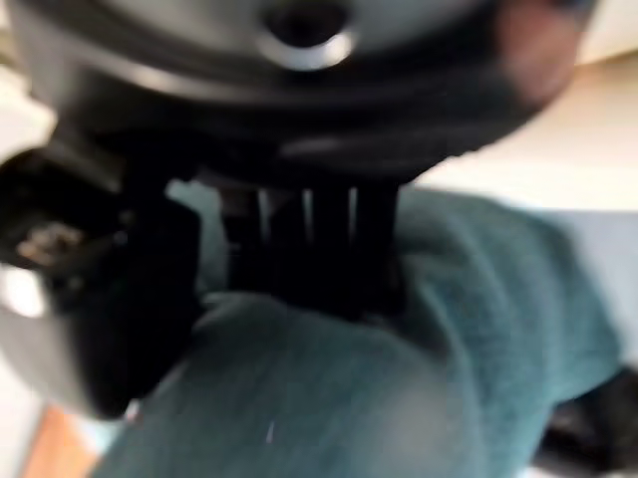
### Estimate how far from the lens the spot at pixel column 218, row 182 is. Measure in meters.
It's 0.07 meters away.

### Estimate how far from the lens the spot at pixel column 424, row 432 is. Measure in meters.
It's 0.08 meters away.

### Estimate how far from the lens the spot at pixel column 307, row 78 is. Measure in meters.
It's 0.05 meters away.

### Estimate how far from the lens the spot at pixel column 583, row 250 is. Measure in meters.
It's 0.18 meters away.

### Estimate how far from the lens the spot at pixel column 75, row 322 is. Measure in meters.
It's 0.05 meters away.

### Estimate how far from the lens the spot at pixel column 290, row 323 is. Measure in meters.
It's 0.08 meters away.

